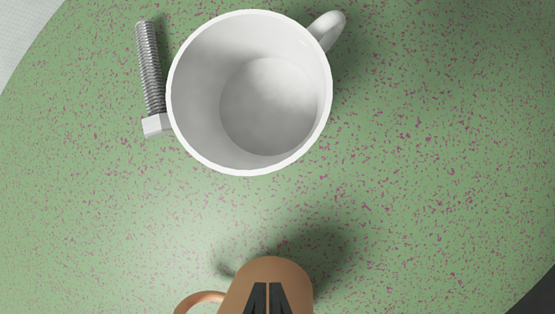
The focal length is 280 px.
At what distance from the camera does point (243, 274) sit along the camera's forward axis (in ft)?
0.738

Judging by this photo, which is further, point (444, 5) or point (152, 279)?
point (152, 279)

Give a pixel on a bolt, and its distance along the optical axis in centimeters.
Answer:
(151, 82), 22.3 centimeters

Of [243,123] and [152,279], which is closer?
[243,123]

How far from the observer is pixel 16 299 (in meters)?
0.307

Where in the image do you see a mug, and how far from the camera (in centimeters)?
[252, 89], 23.5 centimeters

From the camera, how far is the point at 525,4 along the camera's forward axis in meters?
0.200

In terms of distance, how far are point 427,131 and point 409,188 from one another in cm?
5.4

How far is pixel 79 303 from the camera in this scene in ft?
0.930

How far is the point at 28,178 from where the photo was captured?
275 mm

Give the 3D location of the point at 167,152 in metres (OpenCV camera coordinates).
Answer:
(-0.103, -0.005, 0.251)

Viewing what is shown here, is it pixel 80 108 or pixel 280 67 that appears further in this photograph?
pixel 80 108

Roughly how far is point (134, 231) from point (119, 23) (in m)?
0.224

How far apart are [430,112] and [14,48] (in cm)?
90.3

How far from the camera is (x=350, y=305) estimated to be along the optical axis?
247 mm

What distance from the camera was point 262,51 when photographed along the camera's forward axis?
21.1 centimetres

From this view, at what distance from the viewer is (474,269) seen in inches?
9.15

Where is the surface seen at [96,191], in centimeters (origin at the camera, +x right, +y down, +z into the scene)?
(-19.9, 3.9, 26.3)

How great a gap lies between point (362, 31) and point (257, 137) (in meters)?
0.135
